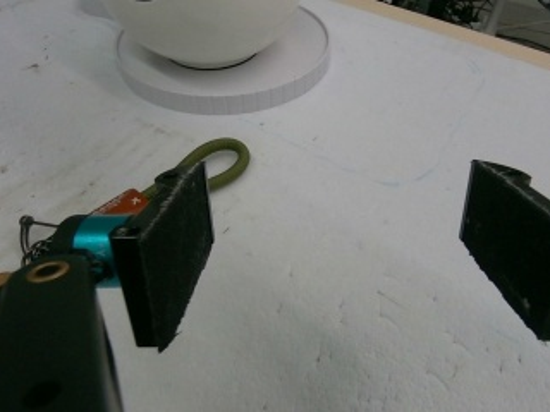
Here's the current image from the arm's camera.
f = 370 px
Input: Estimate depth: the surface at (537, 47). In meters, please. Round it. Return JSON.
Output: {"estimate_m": 1.59}
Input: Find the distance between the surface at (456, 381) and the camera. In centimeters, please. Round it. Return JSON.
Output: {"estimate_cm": 15}
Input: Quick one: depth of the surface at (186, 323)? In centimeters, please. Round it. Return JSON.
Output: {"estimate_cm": 17}
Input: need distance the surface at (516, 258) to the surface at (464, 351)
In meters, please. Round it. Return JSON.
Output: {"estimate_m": 0.09}
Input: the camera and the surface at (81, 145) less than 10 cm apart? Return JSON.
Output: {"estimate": false}
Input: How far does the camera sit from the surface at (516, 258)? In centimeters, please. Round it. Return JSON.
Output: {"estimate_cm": 8}
